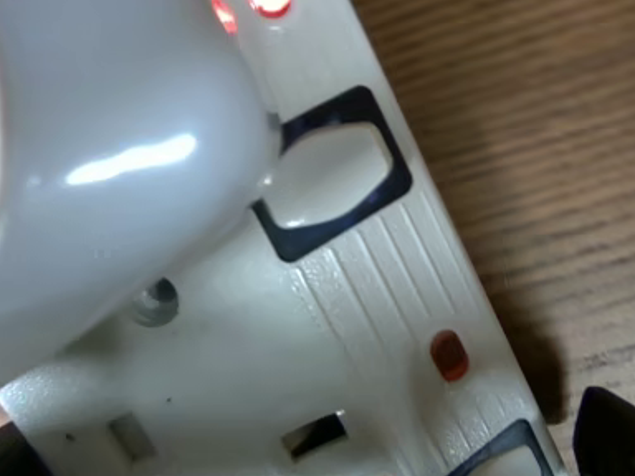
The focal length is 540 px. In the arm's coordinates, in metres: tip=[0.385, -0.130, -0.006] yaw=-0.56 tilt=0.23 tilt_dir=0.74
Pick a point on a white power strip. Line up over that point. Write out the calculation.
White power strip: at (275, 404)
Spot straight below the gripper: (337, 410)
Gap right in the picture ≈ -0.009 m
Gap up in the picture ≈ 0.013 m
Picture right, in the arm's axes = (cos(yaw), sin(yaw)) = (cos(-0.56), sin(-0.56)) = (0.847, -0.531)
Picture up, in the arm's axes = (-sin(yaw), cos(yaw)) = (0.531, 0.847)
Move = gap right · picture right + gap up · picture up = -0.009 · (0.847, -0.531) + 0.013 · (0.531, 0.847) = (-0.001, 0.016) m
Goal = tip + move = (0.385, -0.130) + (-0.001, 0.016) = (0.384, -0.114) m
Length of the move = √((-0.001)² + 0.016²) = 0.016 m
Lined up to begin with (within 0.02 m)? 0.016 < 0.02, so yes
